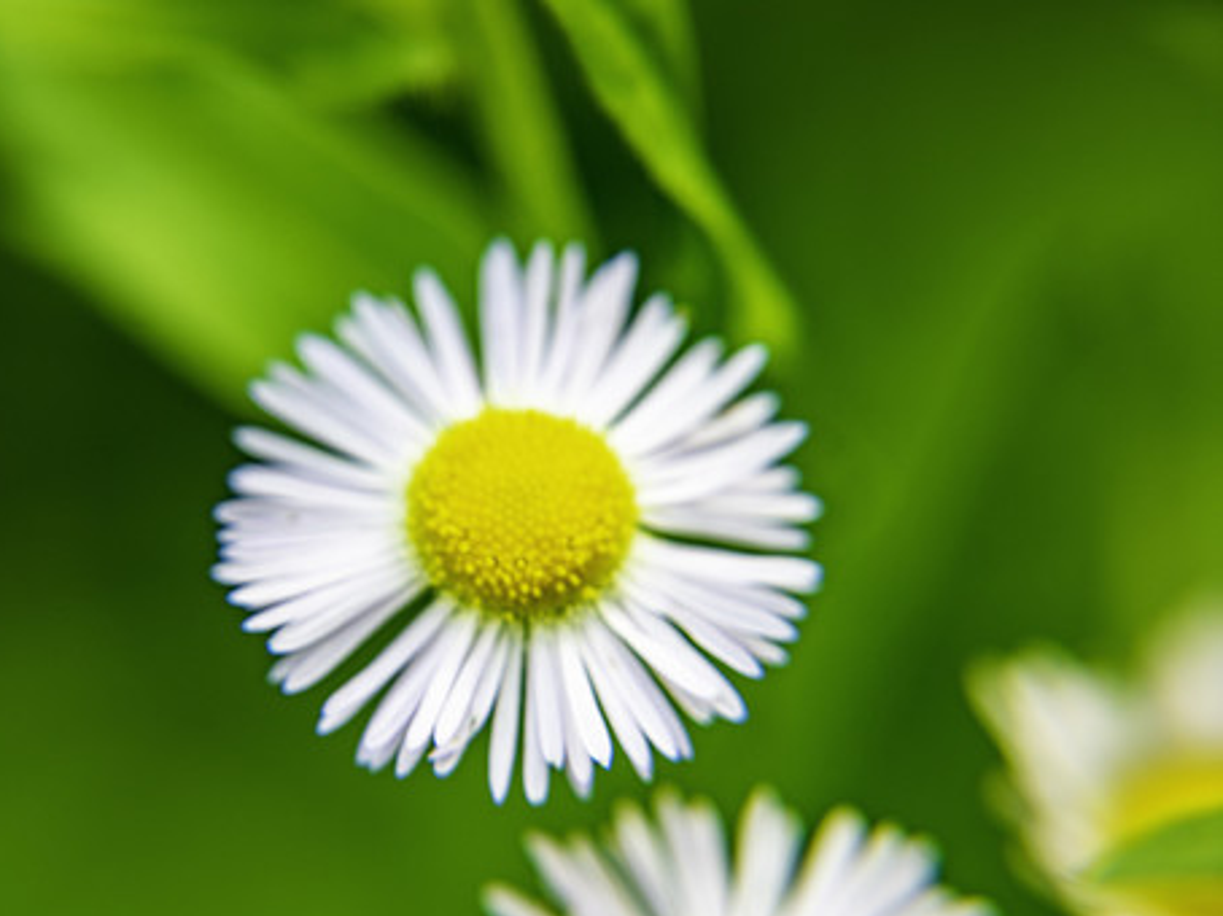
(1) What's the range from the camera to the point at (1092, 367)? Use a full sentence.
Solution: The distance from the camera to the point at (1092, 367) is 10.0 centimeters.
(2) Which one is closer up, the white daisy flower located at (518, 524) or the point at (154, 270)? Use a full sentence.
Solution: Between the point at (154, 270) and the white daisy flower located at (518, 524), the nearer to the camera turns out to be the white daisy flower located at (518, 524).
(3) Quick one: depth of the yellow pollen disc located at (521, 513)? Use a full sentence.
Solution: From where the picture was taken, the yellow pollen disc located at (521, 513) is about 7.2 centimeters away.
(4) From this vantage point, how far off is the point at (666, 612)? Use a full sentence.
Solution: The point at (666, 612) lies at roughly 7.0 centimeters from the camera.
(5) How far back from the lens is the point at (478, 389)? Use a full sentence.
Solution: From where the picture was taken, the point at (478, 389) is about 7.5 centimeters away.
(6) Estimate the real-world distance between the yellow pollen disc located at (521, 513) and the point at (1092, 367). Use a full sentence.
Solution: The point at (1092, 367) lies at a distance from the yellow pollen disc located at (521, 513) of about 3.6 centimeters.
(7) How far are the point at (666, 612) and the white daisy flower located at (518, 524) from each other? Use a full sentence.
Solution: The actual distance between the point at (666, 612) and the white daisy flower located at (518, 524) is close to 0.5 centimeters.
